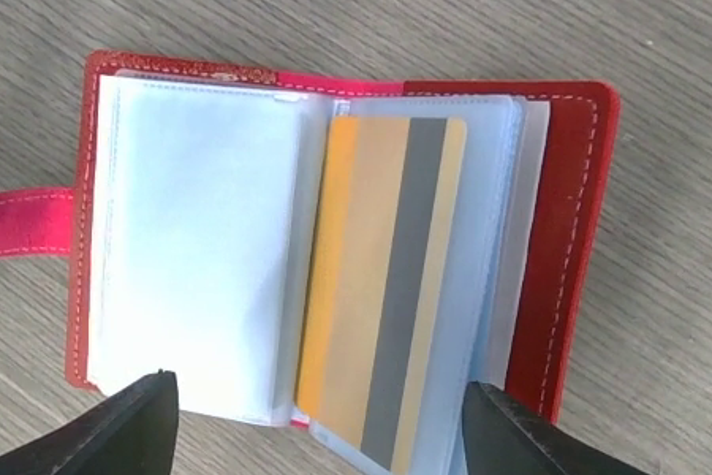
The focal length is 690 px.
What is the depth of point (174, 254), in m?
0.199
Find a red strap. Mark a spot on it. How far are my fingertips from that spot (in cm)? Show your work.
Where the fingertips would meet: pixel (312, 397), depth: about 14.9 cm
Red strap: pixel (30, 212), depth: about 20.1 cm
Ahead = object depth - fingertip depth = 20.1 - 14.9 = 5.2 cm
Right of the fingertips: about -8.4 cm
Down from the fingertips: about -4.8 cm
Distance = sqrt(ahead^2 + right^2 + down^2) = sqrt(5.2^2 + (-8.4)^2 + (-4.8)^2) = 11.0 cm
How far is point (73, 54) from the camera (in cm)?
21.5
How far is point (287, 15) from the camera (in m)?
0.195
